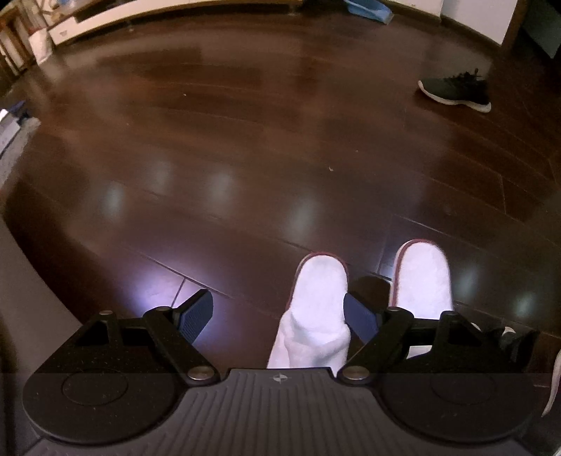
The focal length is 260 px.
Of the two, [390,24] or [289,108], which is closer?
[289,108]

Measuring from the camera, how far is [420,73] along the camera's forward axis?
0.638m

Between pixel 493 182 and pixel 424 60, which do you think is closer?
pixel 493 182

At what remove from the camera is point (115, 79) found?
745mm

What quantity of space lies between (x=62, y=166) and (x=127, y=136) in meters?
0.277

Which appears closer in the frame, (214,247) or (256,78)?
(214,247)

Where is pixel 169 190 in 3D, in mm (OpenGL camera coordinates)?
(-235, 92, -509)

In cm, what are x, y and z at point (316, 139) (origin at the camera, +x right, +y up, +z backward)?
(7.7, 20.4, -53.3)

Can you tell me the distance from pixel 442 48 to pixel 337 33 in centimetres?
47.3

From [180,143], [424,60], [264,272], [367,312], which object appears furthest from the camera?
[424,60]

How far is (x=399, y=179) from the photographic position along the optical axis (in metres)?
0.486

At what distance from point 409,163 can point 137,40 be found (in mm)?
1363

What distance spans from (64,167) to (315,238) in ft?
2.551

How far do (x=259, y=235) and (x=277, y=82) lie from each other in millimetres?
444

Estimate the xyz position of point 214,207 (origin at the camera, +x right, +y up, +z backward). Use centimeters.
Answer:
(-12.8, 5.1, -48.5)

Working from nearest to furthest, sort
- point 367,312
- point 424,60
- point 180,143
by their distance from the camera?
point 367,312 → point 180,143 → point 424,60

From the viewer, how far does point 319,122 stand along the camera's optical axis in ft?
1.818

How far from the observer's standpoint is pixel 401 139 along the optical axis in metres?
0.527

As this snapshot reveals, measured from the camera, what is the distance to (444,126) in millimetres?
544

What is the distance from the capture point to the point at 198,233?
46.7 centimetres

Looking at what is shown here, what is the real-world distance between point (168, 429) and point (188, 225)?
46.4 centimetres

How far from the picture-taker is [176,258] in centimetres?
45.1

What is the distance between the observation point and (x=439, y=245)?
0.429 m
